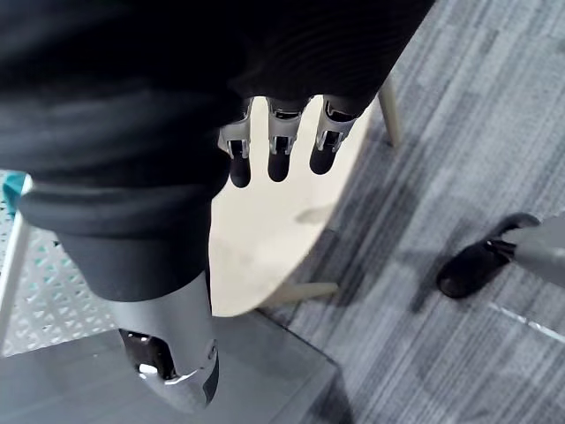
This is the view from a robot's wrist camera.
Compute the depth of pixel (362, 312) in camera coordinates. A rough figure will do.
61 centimeters
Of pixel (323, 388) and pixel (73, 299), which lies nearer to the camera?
pixel (73, 299)
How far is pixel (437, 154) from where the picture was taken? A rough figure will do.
57 centimeters
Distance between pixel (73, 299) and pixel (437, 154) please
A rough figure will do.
67 centimeters
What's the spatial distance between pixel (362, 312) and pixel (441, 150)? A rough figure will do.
39 centimeters
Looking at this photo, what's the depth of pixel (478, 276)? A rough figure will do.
50 centimeters
